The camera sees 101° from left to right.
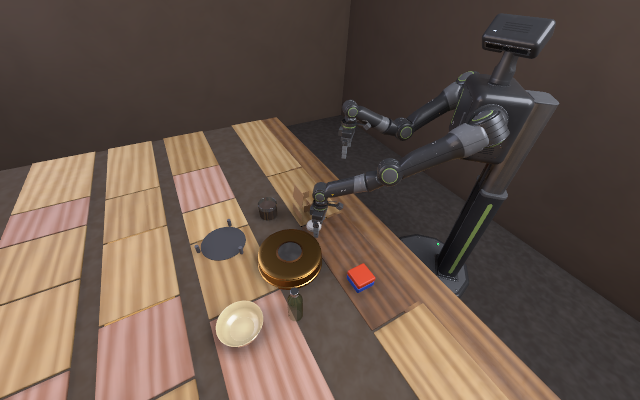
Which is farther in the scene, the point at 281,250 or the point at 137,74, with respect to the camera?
the point at 137,74

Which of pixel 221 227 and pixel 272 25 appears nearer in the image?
pixel 221 227

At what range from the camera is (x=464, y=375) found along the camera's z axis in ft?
2.682

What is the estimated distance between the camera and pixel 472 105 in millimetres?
969

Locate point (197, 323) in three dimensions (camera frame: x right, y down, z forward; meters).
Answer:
(-0.420, 0.424, 0.916)

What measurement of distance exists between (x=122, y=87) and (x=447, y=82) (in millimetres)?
3060

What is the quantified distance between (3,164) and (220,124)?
6.503 feet

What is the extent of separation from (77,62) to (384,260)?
3.037 meters

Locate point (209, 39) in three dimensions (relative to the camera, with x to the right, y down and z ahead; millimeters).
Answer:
(-1116, -1621, 2697)

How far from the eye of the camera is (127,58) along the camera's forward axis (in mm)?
2473

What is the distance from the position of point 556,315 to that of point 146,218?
252.3 cm

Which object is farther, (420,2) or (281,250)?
(420,2)

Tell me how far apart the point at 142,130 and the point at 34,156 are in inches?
37.08

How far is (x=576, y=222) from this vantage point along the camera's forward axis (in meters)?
1.876

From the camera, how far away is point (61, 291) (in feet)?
3.217

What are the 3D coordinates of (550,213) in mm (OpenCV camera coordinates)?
(1727, 101, 2000)

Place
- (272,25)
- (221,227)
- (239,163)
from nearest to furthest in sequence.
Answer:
(221,227)
(239,163)
(272,25)

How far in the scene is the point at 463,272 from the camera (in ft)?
5.500

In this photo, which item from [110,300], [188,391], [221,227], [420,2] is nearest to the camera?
[188,391]

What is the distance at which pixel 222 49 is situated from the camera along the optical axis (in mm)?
2804

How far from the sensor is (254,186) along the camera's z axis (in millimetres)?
1495

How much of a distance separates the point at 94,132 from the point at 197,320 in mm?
2767

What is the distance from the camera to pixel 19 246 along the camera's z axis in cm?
112.6
